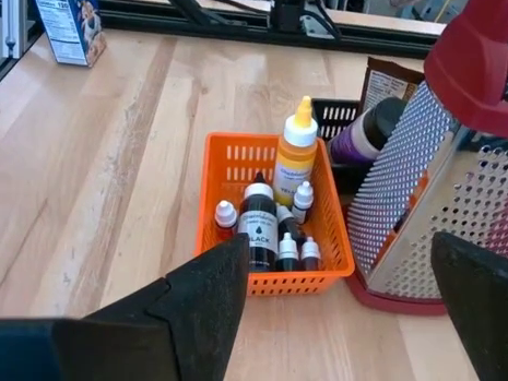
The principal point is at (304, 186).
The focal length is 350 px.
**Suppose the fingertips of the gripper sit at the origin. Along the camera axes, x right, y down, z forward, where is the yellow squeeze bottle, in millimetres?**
(-19, -53, 188)

